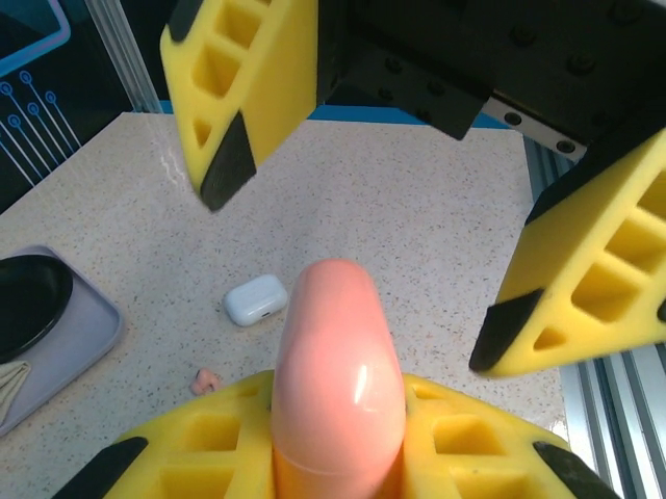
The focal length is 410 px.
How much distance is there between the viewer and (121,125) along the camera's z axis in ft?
2.362

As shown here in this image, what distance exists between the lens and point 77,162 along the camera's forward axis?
642 millimetres

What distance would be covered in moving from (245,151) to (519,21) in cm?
7.7

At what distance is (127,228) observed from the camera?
517 mm

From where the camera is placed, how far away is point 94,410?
0.348 meters

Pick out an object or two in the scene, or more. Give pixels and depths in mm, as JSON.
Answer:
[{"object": "pink case", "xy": [338, 364], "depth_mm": 59}, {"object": "tiny pink earbud", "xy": [205, 382], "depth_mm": 347}, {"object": "white case", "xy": [255, 299], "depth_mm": 393}]

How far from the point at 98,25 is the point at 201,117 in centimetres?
78.0

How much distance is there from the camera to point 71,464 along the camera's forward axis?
12.49 inches

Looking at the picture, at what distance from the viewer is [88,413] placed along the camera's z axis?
346 mm

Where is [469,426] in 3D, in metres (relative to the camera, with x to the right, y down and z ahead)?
(0.023, 0.030, 0.068)

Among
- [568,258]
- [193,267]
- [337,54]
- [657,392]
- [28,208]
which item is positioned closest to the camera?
[568,258]

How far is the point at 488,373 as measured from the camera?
0.286ft

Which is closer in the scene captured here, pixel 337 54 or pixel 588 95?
pixel 588 95

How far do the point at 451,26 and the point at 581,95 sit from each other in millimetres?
40

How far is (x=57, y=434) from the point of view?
33.6cm

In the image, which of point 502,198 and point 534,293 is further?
point 502,198

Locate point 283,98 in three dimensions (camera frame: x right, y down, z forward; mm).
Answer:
(-13, -41, 110)

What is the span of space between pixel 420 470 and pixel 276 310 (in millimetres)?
351
